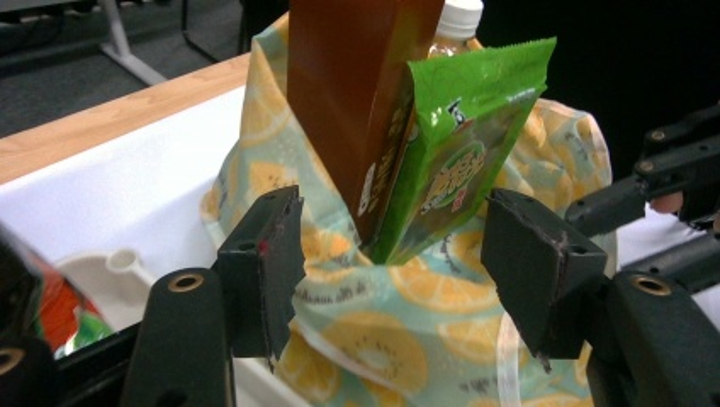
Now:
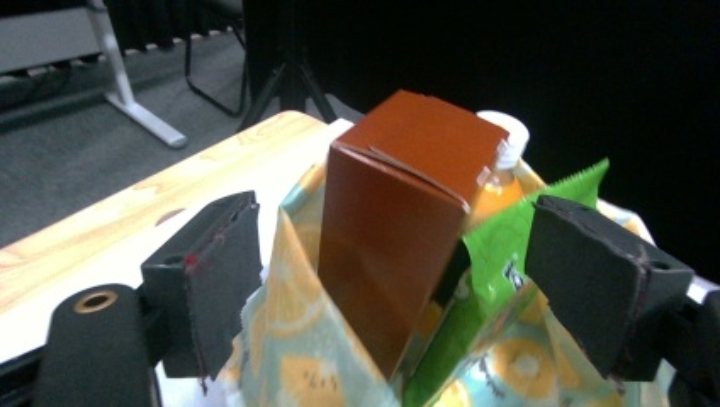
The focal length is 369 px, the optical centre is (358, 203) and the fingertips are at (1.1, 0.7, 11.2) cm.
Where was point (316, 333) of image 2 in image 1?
[280, 142]
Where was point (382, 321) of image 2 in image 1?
[339, 150]
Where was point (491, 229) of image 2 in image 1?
[436, 66]
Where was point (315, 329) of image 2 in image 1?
[279, 139]
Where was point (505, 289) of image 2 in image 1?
[447, 120]
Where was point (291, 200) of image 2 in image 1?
[264, 36]
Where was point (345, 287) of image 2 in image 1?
[308, 113]
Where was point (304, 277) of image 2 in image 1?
[272, 93]
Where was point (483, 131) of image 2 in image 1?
out of view
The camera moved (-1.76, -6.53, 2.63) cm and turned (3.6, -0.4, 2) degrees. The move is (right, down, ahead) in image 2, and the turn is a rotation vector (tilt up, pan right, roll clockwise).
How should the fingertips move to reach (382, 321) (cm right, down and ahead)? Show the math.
Same point in image 1: (339, 150)
Lens distortion: small
With the camera's turn undone = (339, 150) rotated by (-3.6, 0.4, -2) degrees = (340, 174)
Disparity in y = 174 - 321 = -147 px
Pixels from centre = 174 - 203 = -29 px
Depth = (focal length × move down - pixels from centre × move ahead) / disparity = (369 × (-6.53) - (-29) × 2.63) / (-147) = (-2409.57 - (-76.27)) / (-147) = -2333.3 / (-147) = 15.9 cm
Right of the camera = (x - centre x) × depth / focal length = (382 - 358) × 15.9 / 369 = 1.0 cm
Down from the camera = (y - centre y) × depth / focal length = (321 - 203) × 15.9 / 369 = 5.1 cm
Offset = (right, down, depth) - fingertips = (1.0, 5.1, 15.9) - (1.1, 0.7, 11.2) = (-0.1, 4.4, 4.7) cm
If I closed now, would that point be between the fingertips? no
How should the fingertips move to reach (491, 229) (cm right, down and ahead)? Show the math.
Same point in image 1: (436, 66)
Lens distortion: small
With the camera's turn undone = (436, 66) rotated by (-3.6, 0.4, -2) degrees = (433, 89)
Disparity in y = 89 - 229 = -140 px
Pixels from centre = 89 - 203 = -114 px
Depth = (focal length × move down - pixels from centre × move ahead) / disparity = (369 × (-6.53) - (-114) × 2.63) / (-140) = (-2409.57 - (-299.82)) / (-140) = -2109.75 / (-140) = 15.1 cm
Right of the camera = (x - centre x) × depth / focal length = (491 - 358) × 15.1 / 369 = 5.4 cm
Down from the camera = (y - centre y) × depth / focal length = (229 - 203) × 15.1 / 369 = 1.1 cm
Offset = (right, down, depth) - fingertips = (5.4, 1.1, 15.1) - (1.1, 0.7, 11.2) = (4.3, 0.4, 3.9) cm
If I closed now, would that point be between the fingertips? no
